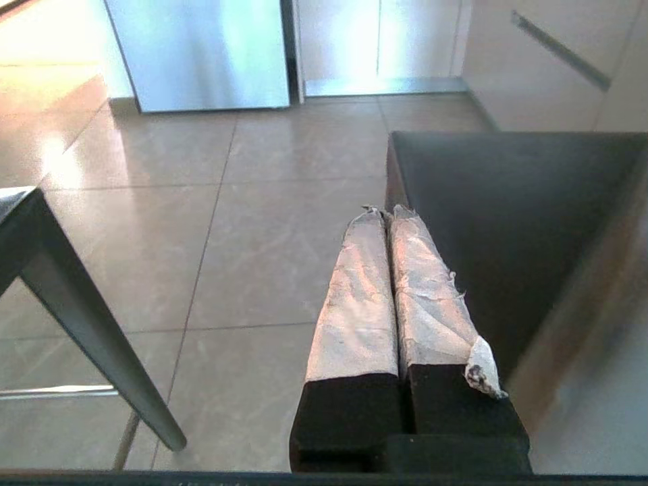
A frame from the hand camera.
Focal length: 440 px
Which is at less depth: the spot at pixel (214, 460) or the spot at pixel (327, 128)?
The spot at pixel (214, 460)

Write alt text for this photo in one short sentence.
A black gripper with tape-wrapped fingers points over a grey tiled floor towards pale cabinets.

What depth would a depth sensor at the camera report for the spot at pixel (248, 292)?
Approx. 1.07 metres

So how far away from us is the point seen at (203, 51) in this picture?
Approx. 1.67 metres

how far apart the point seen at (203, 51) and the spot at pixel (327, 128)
Approx. 0.54 metres

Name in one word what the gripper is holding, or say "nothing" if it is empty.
Nothing

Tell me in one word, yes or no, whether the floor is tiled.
Yes

